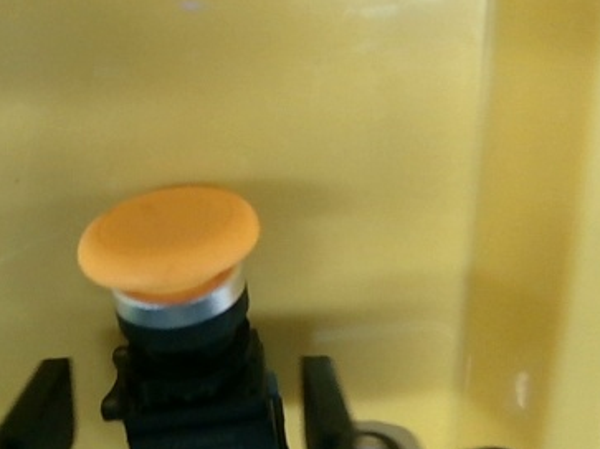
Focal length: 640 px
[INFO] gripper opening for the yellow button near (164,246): 37 millimetres.
